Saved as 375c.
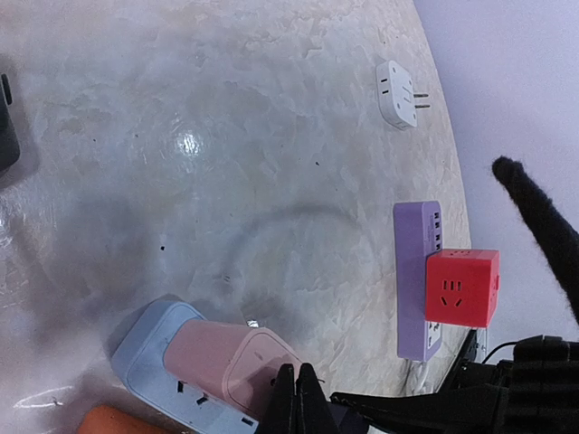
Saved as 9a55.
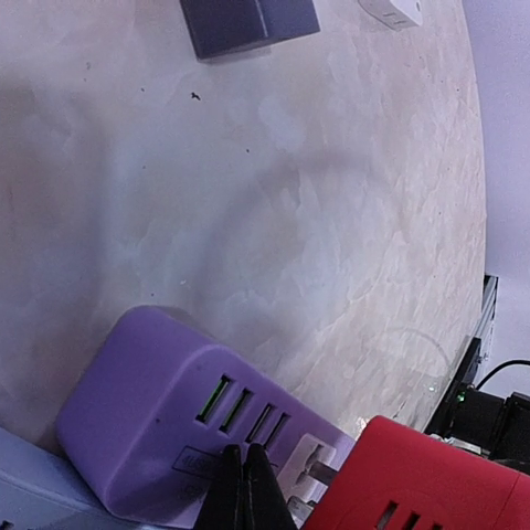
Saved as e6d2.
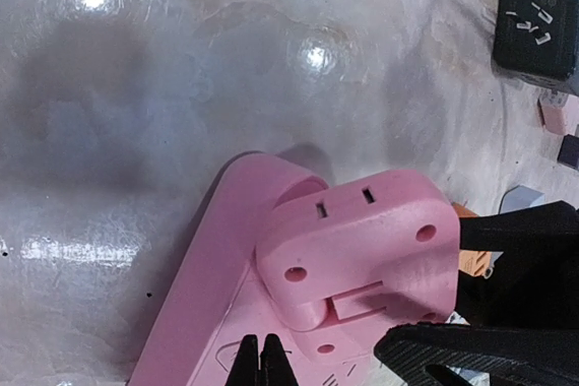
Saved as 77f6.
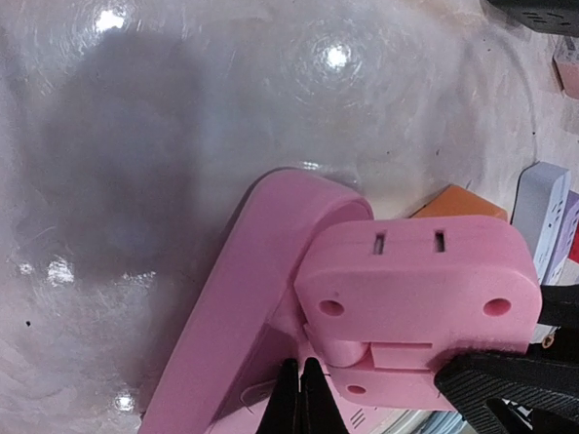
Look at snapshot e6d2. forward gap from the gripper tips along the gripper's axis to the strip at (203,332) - 0.010 m.
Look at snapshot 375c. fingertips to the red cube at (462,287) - 0.199 m.
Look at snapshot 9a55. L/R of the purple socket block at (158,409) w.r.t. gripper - Left.
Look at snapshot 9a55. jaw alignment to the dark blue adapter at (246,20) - Right: 0.002 m, up: 0.105 m.
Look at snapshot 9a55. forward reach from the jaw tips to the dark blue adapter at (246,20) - 0.039 m.
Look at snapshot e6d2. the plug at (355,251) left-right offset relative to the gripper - Right: 0.025 m.
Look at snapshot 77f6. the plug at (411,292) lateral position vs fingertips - Right: 0.023 m.
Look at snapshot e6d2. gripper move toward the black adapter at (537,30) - Right: 0.161 m, up: 0.093 m, forward: 0.106 m.
